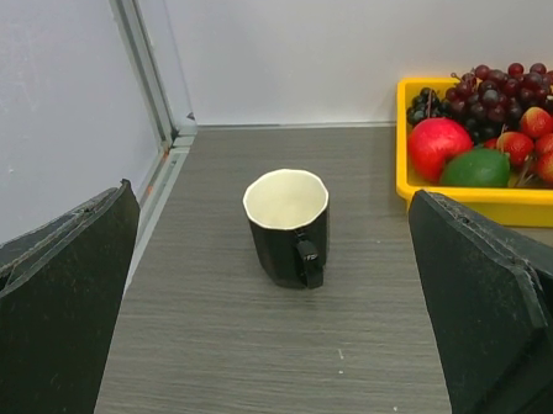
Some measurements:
how long is the black cup
[centimeters] Leave out the unit.
Answer:
12.1
Hey, how wide's the black cup in centimeters? Leave out the unit.
Answer:
7.4
